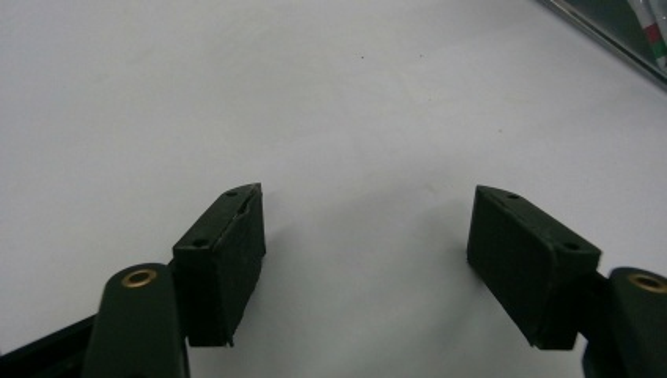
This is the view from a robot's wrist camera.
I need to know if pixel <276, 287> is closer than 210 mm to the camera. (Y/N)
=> Y
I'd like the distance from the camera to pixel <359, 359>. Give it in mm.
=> approximately 118 mm
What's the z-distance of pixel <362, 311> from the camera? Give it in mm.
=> approximately 127 mm
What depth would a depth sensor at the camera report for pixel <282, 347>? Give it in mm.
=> approximately 119 mm
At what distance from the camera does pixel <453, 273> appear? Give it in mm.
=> approximately 121 mm
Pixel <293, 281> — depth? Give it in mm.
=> approximately 122 mm
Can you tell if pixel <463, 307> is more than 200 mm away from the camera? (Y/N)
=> N
